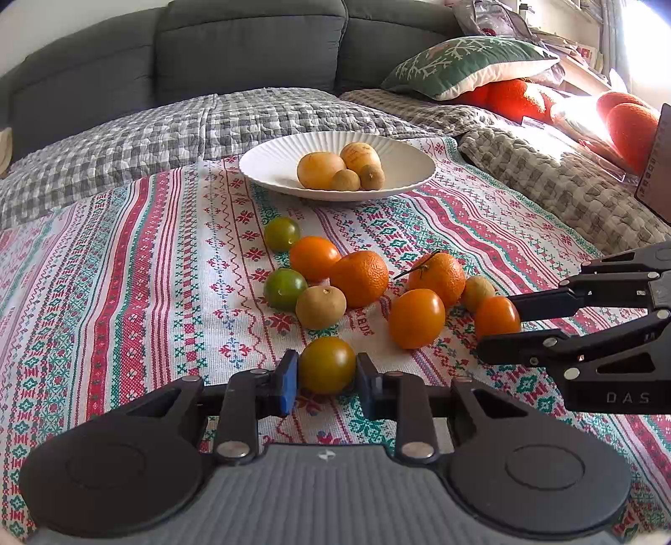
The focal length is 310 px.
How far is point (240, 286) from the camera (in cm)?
21.8
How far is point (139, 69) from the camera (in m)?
0.649
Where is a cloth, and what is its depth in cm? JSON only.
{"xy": [159, 266], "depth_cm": 22.3}
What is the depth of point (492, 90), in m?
0.533
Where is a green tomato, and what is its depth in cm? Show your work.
Location: (283, 288)
Edge pixels: (273, 307), (293, 270)
Apparent size = sqrt((293 - 273)^2 + (307 - 270)^2) = 42 px
Physical size: about 2.6 cm
Depth = focal length * physical size / apparent size = 310 * 2.6 / 42 = 19.2 cm
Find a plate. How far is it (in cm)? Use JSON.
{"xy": [271, 163], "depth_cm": 33.9}
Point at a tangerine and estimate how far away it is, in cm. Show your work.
Location: (360, 275)
Edge pixels: (344, 256), (377, 298)
Apparent size = sqrt((377 - 344)^2 + (298 - 256)^2) = 53 px
Physical size: about 3.3 cm
Depth = focal length * physical size / apparent size = 310 * 3.3 / 53 = 19.3 cm
